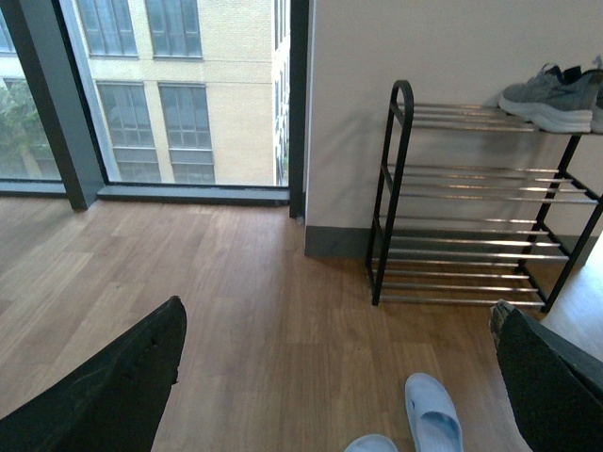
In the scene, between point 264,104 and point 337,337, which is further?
point 264,104

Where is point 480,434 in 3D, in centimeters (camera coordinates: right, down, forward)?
(32.8, 37.2, 68.3)

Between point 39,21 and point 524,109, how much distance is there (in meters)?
1.412

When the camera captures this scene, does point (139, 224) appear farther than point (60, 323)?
Yes

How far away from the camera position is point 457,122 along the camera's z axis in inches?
33.68

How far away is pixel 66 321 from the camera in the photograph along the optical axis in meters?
0.905

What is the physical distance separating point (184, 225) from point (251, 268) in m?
0.334

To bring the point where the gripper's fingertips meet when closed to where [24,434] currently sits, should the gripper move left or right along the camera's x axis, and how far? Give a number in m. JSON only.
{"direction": "left", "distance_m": 0.051}

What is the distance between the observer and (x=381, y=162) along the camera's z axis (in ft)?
3.174

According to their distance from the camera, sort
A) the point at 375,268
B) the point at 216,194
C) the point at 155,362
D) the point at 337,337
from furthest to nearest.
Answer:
the point at 216,194 → the point at 375,268 → the point at 337,337 → the point at 155,362

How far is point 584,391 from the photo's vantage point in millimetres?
69

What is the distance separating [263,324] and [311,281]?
194 mm

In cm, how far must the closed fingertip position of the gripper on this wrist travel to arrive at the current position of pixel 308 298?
88.3

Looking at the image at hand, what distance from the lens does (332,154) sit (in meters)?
0.978

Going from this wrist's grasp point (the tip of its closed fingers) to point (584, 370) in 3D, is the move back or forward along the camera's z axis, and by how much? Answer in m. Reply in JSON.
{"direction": "back", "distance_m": 0.030}

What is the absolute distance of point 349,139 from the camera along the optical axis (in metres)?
0.949

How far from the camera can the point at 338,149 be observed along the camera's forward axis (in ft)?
3.175

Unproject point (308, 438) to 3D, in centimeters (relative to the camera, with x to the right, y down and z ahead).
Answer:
(1.3, 38.0, 68.7)

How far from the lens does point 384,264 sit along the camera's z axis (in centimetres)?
91.8

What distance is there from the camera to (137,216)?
130.3 centimetres

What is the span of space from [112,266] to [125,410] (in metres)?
1.125

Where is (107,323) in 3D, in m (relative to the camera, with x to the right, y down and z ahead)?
(-0.465, 0.221, 0.899)

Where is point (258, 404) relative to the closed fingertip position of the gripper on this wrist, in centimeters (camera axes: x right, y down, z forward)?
(-9.3, 32.0, 63.8)

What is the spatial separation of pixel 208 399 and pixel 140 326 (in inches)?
29.38

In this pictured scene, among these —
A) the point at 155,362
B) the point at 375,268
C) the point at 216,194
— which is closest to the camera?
the point at 155,362

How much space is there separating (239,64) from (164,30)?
0.290 meters

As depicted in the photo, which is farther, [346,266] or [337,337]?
[346,266]
